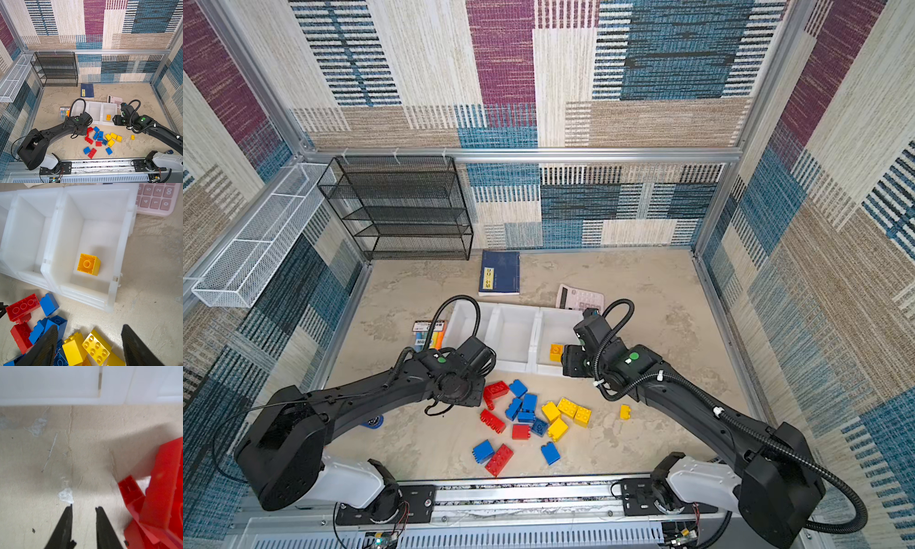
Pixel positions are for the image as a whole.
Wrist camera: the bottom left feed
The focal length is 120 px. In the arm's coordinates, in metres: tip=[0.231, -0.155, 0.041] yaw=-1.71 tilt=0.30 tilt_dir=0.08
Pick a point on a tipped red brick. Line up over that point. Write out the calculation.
Tipped red brick: at (182, 490)
Where the gripper would land: (85, 492)
Offset right in the image ≈ 0.062 m
Offset up in the image ≈ 0.027 m
Image right, in the arm's axes = (cos(yaw), sin(yaw)) = (cos(-1.71), sin(-1.71)) = (-0.139, -0.990)
Image up, in the arm's axes = (-sin(yaw), cos(yaw)) = (0.990, -0.139)
Move = offset right × image right + offset up × image up = 0.062 × (-0.139, -0.990) + 0.027 × (0.990, -0.139) = (0.018, -0.065) m
New position = tip + move = (0.231, -0.155) + (0.018, -0.065) = (0.249, -0.220) m
Length of the move = √(0.018² + (-0.065)²) = 0.067 m
Lined up before the move (within 0.02 m)? 0.067 ≥ 0.02, so no
